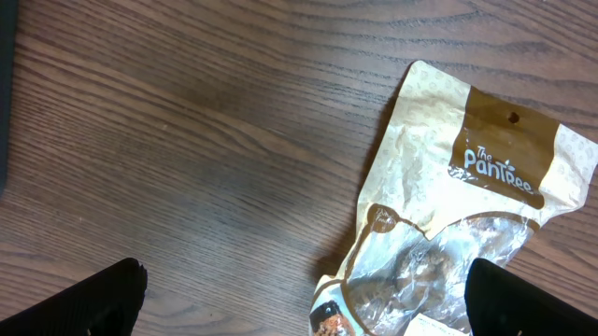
**Does the beige snack pouch appear on the left or right relative to the tool tip?**
right

**Tell me whether the brown header is left or right of the end effector.**
right

**How far in front of the tool tip does the brown header sit along the gripper's pointing direction, ignoring sideways offset in cm? No need to be exact.**
11

**How far past the fingertips, in the pointing direction, is the beige snack pouch in cm? No need to be exact.**
10

